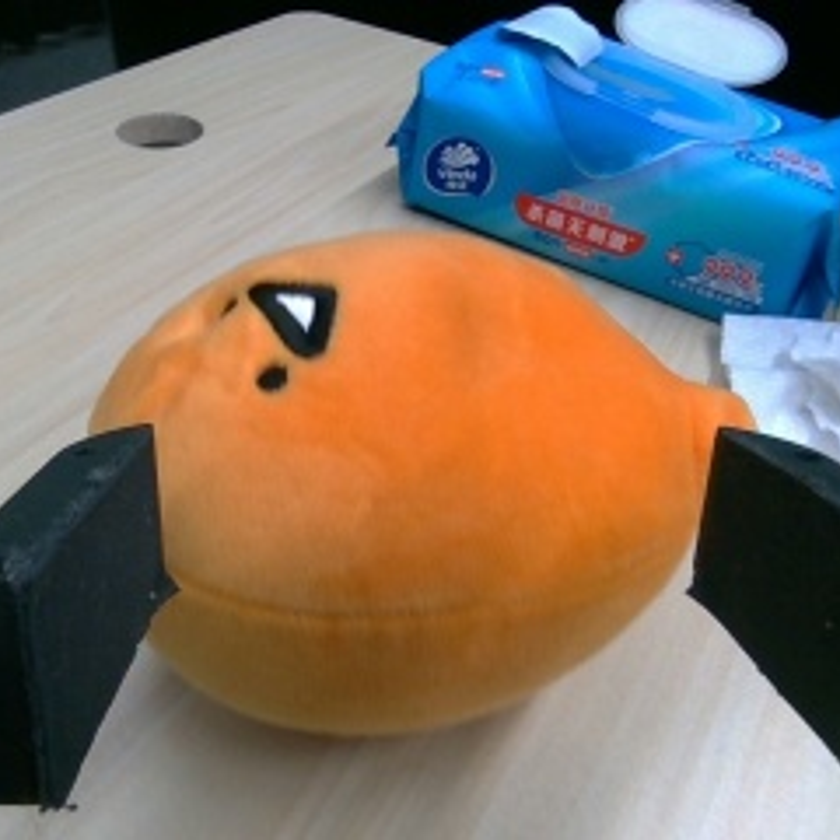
Input: Hey, how wide's the orange plush toy?
A: 11.4 centimetres
B: 80.1 centimetres
C: 21.8 centimetres
D: 41.8 centimetres
Output: A
Input: Let me know the depth of the orange plush toy.
A: 6.4 centimetres
B: 13.2 centimetres
C: 27.4 centimetres
D: 3.1 centimetres
Output: B
